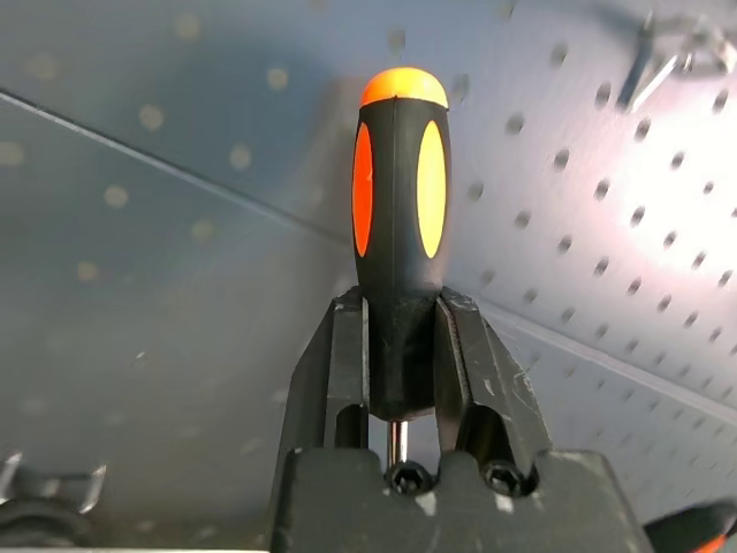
To fit around the slim screwdriver, the fingers should spread 2.2 centimeters.
Measured end to end, the slim screwdriver is approximately 8.5 centimeters.
